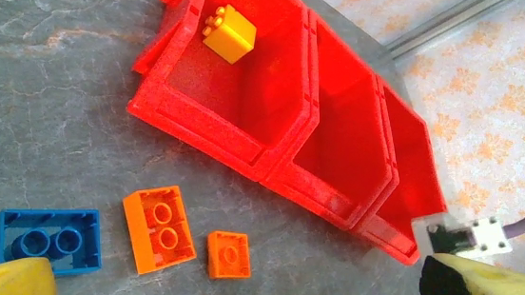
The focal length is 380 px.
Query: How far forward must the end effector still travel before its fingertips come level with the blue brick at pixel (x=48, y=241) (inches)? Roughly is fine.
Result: Approximately 3 in
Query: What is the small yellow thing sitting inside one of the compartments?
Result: A toy building brick
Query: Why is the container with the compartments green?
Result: The container with the compartments is actually red, not green.
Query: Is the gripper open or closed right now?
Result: Open
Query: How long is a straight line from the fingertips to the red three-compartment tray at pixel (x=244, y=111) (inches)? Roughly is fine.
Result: Approximately 10 in
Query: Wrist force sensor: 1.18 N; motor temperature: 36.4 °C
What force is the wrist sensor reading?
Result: The wrist force sensor is reading 1.18 N.
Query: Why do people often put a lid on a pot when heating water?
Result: A lid traps heat and steam, so the water boils faster.
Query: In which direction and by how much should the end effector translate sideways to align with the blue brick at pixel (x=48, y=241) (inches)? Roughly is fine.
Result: Left 4 in
